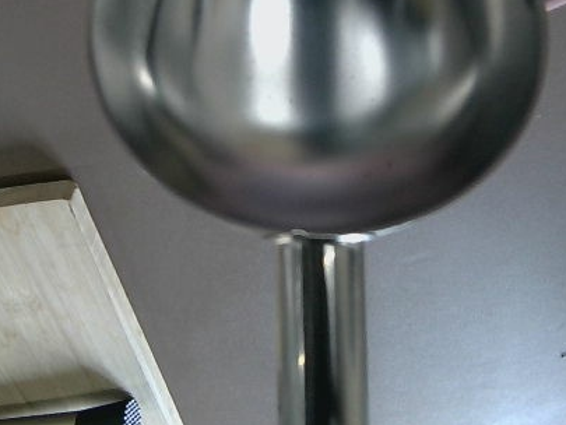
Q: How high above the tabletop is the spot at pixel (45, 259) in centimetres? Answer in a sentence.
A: Its height is 1.8 cm.
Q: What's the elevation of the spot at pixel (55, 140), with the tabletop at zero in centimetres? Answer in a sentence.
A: It's 0.0 cm up.
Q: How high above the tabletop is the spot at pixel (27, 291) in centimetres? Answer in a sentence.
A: It's 1.9 cm up.
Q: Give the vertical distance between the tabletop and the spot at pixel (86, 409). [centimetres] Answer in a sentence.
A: Its height is 2.5 cm.
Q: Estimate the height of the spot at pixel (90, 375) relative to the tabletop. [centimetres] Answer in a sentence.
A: It's 1.9 cm up.
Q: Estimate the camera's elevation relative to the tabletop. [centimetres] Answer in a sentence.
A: The camera is at 25.9 cm.
